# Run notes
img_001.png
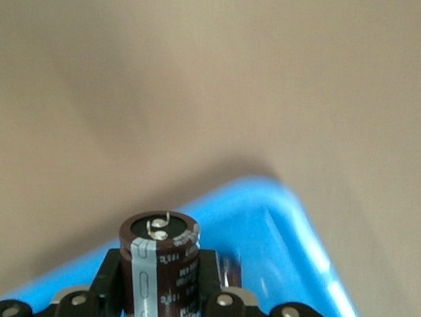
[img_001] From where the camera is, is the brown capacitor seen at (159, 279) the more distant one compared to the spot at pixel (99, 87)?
no
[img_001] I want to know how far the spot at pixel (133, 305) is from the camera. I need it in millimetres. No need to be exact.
137
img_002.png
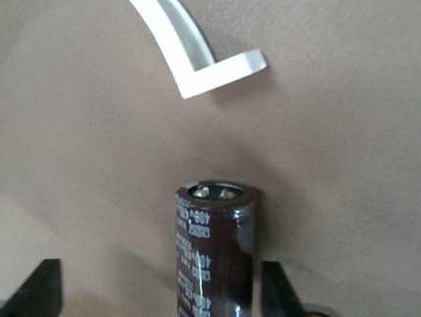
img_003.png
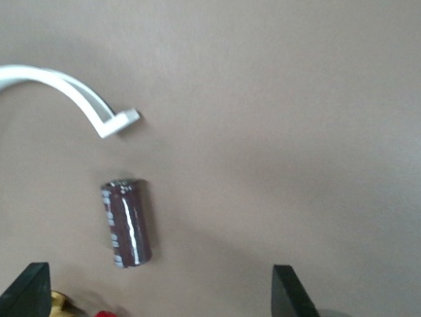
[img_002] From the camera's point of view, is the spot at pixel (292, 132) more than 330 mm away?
no
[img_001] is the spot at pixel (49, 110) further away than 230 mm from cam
yes
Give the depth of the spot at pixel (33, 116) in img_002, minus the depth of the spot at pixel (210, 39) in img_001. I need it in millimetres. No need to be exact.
-105
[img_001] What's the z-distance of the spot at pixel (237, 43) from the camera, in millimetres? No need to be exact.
277
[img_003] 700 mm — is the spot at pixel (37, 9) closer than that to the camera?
yes
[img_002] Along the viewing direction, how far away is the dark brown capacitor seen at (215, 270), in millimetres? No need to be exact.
136
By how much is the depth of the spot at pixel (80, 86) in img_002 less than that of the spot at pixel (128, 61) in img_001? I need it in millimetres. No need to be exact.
118
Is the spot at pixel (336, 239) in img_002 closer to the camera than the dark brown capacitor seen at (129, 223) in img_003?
yes
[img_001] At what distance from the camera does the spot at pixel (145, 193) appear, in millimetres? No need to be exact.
297
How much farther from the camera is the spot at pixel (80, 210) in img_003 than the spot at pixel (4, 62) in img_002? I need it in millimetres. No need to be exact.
135
